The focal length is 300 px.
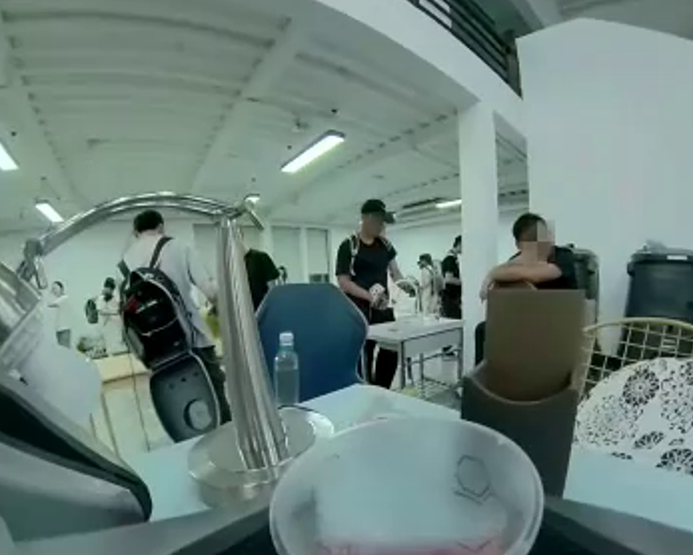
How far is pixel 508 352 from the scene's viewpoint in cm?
21.0

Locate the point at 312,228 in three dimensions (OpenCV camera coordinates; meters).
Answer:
(-0.617, -0.887, 5.694)

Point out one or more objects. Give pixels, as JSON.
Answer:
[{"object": "cup", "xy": [404, 546]}]

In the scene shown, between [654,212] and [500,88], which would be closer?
[654,212]

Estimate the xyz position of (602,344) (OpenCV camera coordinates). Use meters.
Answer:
(2.117, 0.468, 1.920)

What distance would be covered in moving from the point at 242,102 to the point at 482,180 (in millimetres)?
2145

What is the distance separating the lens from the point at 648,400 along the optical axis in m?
0.388

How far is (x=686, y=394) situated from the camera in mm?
327

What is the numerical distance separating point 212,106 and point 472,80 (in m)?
2.339

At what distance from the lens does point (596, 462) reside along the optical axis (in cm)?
17.1

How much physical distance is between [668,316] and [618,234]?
1.009 m

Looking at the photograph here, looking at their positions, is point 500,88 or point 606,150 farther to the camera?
point 500,88

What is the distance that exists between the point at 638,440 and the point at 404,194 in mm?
5121

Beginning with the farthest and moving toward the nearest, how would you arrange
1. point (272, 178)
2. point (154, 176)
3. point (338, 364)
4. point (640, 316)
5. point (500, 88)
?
point (272, 178), point (154, 176), point (500, 88), point (640, 316), point (338, 364)

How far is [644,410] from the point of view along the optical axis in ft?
1.255

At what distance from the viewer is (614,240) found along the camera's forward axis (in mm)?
1991

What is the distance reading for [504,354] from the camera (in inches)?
8.37

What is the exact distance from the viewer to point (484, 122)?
2.371m
